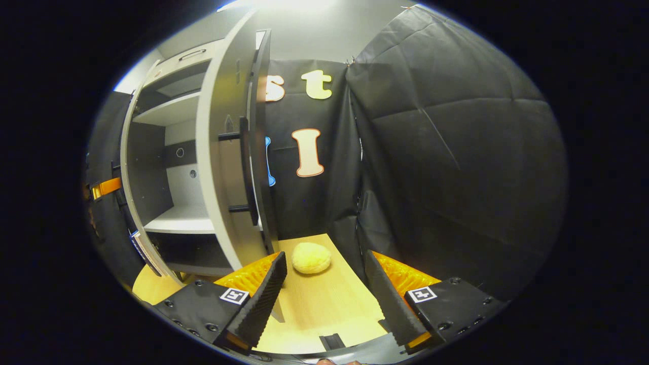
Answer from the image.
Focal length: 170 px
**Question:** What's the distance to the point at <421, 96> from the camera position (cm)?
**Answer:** Approx. 36.7cm

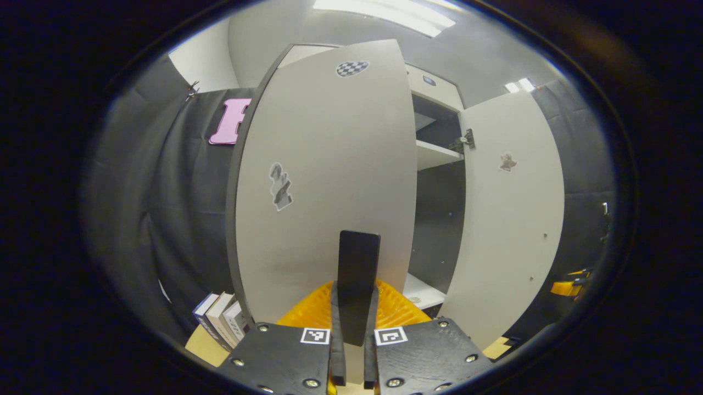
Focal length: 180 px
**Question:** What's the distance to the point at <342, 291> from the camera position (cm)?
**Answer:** Approx. 12.9cm

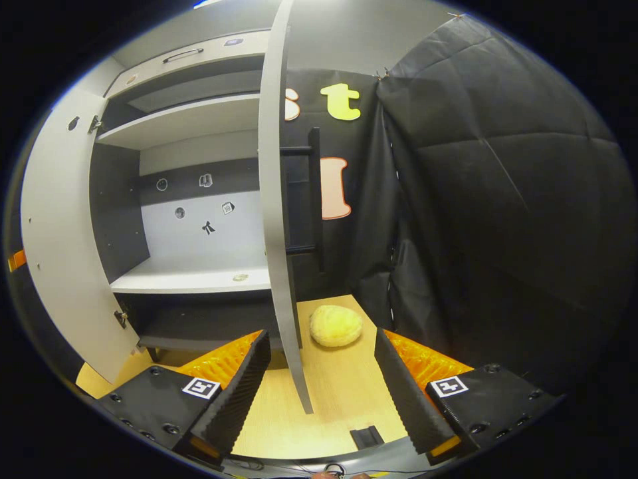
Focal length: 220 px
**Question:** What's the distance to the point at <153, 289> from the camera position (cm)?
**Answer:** Approx. 29.9cm

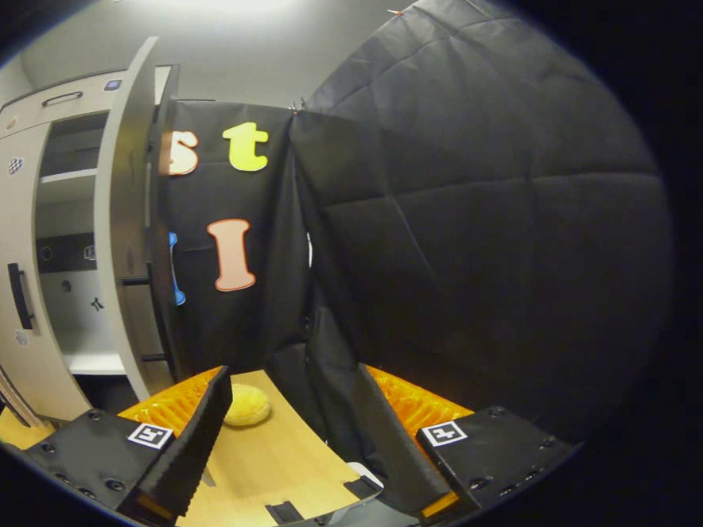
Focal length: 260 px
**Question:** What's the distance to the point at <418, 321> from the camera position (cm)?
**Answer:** Approx. 54.5cm

